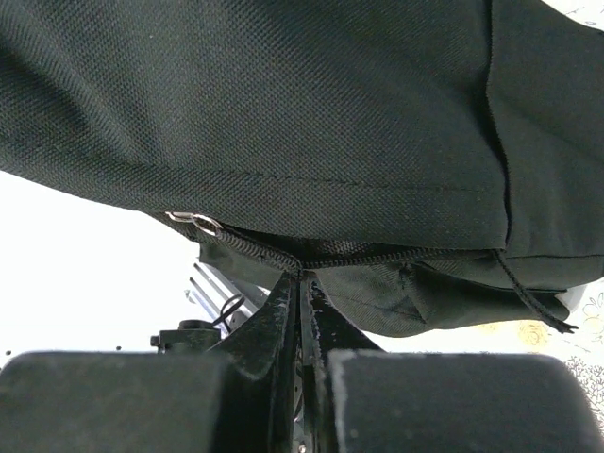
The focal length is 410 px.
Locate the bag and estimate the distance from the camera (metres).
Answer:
(276, 114), 0.108 metres

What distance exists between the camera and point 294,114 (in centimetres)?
10.8

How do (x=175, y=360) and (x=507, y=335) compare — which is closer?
(x=175, y=360)

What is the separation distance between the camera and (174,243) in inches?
30.59

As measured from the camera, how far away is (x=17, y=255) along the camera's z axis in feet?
2.092

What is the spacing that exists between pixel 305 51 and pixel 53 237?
68.8cm

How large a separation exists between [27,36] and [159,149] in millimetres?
43

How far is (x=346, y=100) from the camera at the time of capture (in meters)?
0.110

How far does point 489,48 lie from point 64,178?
158 mm

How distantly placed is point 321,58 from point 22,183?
66.4 centimetres

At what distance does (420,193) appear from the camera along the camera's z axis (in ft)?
0.409

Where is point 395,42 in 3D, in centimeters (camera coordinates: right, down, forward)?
(3.0, -5.8, 12.9)

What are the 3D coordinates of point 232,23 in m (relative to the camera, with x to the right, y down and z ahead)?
(-0.017, -0.050, 0.100)

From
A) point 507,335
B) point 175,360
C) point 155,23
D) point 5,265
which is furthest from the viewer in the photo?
point 5,265

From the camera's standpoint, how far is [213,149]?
0.110m

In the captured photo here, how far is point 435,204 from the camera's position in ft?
0.419

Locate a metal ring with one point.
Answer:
(205, 225)

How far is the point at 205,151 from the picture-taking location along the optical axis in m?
0.110

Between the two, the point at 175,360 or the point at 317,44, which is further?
the point at 317,44
